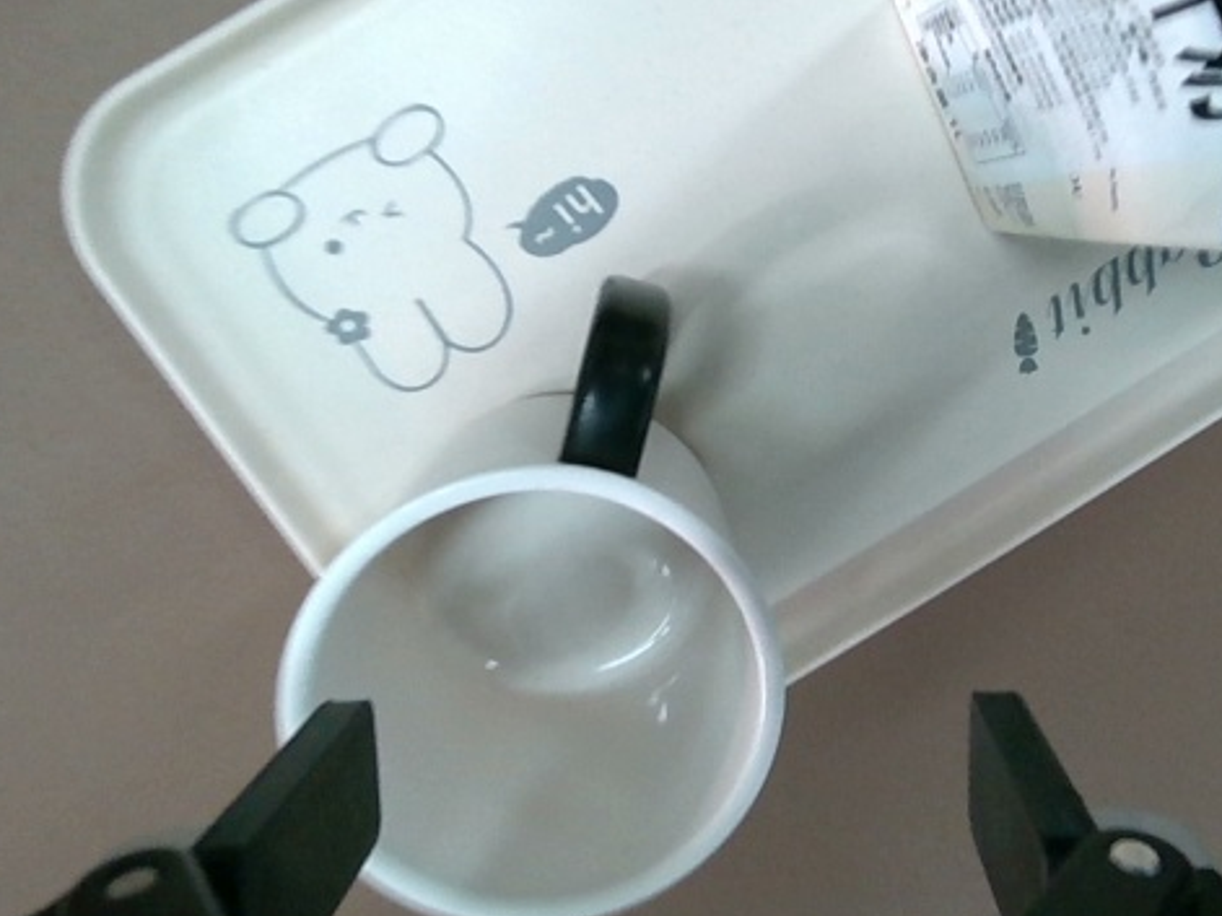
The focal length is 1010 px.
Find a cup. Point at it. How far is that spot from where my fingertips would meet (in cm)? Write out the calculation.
Where the fingertips would meet: at (679, 718), depth ≈ 16.4 cm
Cup: at (533, 696), depth ≈ 26.6 cm
Forward = object depth − fingertip depth = 26.6 − 16.4 = 10.2 cm
Right of the fingertips ≈ -4.5 cm
Down from the fingertips ≈ 3.3 cm
Distance = √(forward² + right² + down²) = √(10.2² + (-4.5)² + 3.3²) = 11.6 cm
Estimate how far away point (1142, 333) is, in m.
0.29
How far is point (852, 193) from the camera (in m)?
0.27
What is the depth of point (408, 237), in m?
0.26
